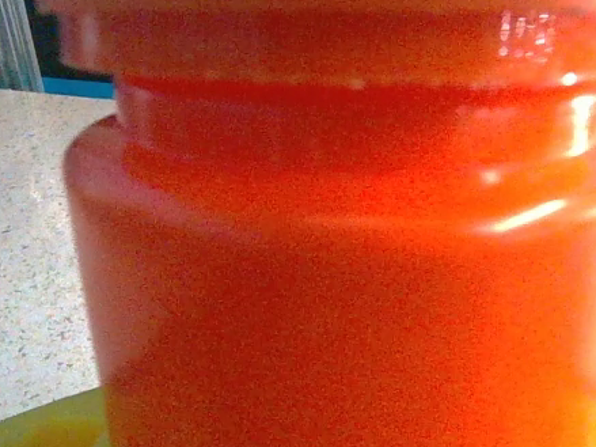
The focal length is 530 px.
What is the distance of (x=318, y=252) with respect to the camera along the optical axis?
44 millimetres

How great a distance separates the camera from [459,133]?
45 mm

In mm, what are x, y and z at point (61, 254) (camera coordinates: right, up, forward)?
(-161, -21, 373)

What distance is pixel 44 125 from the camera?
1.748 feet

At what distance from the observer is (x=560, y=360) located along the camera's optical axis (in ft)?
0.160

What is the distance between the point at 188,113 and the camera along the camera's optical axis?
0.162 feet

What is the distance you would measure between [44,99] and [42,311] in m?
0.339

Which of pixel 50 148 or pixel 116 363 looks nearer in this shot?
pixel 116 363

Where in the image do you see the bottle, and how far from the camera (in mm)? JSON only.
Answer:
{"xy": [365, 288], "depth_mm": 44}

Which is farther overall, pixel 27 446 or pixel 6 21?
pixel 6 21

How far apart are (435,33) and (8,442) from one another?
68 millimetres

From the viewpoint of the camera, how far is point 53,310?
330mm

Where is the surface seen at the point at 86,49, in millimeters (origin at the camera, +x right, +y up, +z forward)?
(-20, 17, 51)

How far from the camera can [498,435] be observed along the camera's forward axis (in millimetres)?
50

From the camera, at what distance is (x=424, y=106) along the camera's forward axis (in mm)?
44

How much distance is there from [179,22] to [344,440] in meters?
0.040

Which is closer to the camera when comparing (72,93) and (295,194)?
(295,194)
